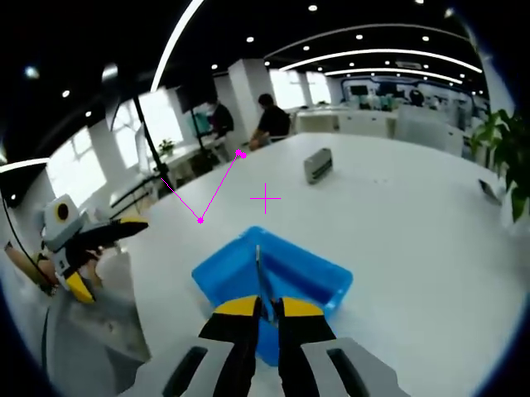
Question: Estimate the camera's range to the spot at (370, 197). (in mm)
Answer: 345

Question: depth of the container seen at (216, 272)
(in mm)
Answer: 238

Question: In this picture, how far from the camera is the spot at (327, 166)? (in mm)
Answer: 471

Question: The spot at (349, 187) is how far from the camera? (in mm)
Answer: 402

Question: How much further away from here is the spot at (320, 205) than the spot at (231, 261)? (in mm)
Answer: 117

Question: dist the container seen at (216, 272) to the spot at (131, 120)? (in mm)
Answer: 4277

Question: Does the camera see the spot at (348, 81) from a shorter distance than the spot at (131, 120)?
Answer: no

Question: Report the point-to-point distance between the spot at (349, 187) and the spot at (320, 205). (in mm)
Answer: 109

